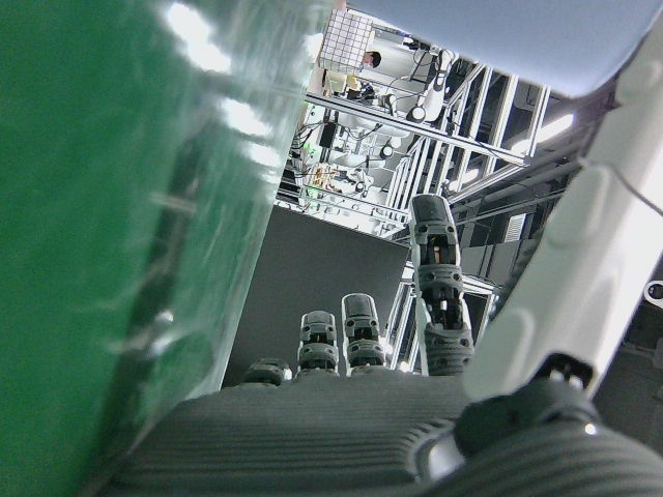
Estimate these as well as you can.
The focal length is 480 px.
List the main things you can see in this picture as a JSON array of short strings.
["grey robotic hand", "glossy green surface", "blurred pale object", "dark grey panel", "metal framework", "white robotic equipment", "white wire grid", "ceiling lights"]
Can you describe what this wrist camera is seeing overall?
The view is tilted and looks past a grey robotic hand with jointed fingers, with a glossy green surface filling the left side. A large pale object is blurred close to the camera on the right. Behind them is a bright indoor workspace with metal framing, white robotic equipment and ceiling lights.
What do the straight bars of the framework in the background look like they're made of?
Metal, probably aluminium
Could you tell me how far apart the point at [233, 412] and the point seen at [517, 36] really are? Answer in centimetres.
roughly 14.1cm
